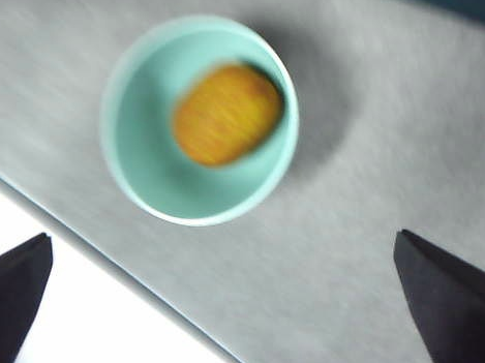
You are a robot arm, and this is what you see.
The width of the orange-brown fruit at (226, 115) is 3 inches.
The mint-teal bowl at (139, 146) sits 12 inches from the camera.
